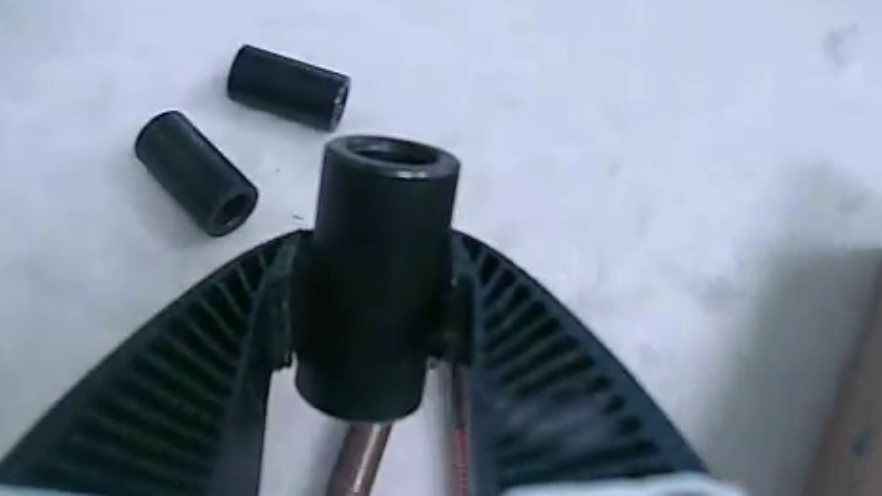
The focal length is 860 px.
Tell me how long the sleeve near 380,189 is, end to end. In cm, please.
around 4.2cm
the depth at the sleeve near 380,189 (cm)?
The depth is 11.6cm.
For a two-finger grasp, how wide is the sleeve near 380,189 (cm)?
Probably around 2.3cm.
